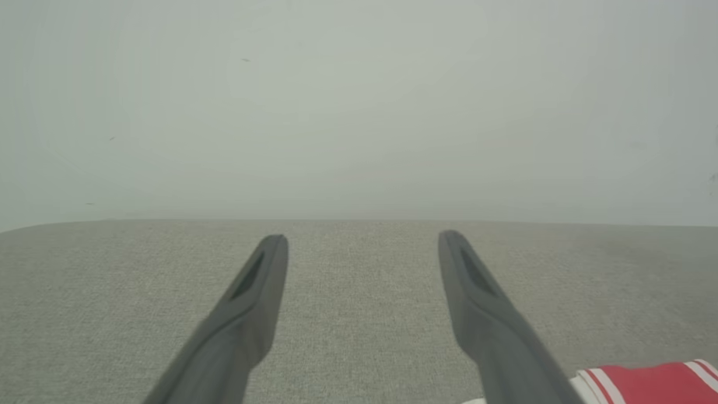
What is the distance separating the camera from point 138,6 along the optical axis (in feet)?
1.682

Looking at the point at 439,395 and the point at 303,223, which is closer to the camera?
the point at 439,395

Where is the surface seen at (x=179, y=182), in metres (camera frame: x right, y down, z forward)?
(-0.284, -0.030, 0.620)

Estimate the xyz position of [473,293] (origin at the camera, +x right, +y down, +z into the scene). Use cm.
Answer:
(2.4, 1.9, 7.8)

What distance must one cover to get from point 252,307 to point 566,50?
641 mm

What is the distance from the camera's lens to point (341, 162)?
61.8 centimetres

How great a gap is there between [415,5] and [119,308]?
498 mm

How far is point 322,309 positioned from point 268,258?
233 millimetres

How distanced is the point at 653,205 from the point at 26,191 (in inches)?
43.14

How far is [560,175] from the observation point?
2.143 ft

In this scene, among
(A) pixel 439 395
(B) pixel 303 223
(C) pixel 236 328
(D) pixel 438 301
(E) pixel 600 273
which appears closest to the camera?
(C) pixel 236 328

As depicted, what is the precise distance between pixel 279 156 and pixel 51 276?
1.085ft

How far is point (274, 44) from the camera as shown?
54.1cm

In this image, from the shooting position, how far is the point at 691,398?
0.225 metres

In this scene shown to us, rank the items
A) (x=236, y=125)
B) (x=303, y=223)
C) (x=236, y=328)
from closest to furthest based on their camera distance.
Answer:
(x=236, y=328), (x=303, y=223), (x=236, y=125)

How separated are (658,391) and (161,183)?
661mm

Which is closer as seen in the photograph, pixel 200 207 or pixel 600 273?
pixel 600 273

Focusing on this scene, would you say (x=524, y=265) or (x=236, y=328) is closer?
(x=236, y=328)

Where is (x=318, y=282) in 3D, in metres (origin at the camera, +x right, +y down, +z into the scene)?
(-0.037, 0.073, 0.345)

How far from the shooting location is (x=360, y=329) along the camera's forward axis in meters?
0.292

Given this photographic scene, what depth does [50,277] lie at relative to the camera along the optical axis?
1.149 feet

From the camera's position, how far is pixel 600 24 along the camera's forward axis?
54.9 cm

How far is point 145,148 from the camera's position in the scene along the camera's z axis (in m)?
0.595
